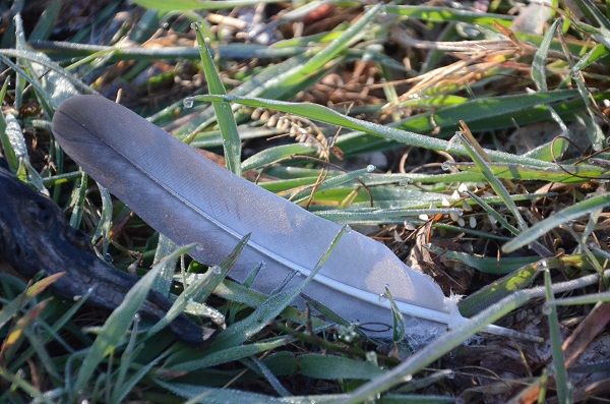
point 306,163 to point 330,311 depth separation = 0.062 metres.
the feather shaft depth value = 0.306 metres.
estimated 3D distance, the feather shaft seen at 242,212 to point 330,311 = 0.034 metres.
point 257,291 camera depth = 0.302 metres.
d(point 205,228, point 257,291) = 0.020 metres.
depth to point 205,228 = 0.304 metres.
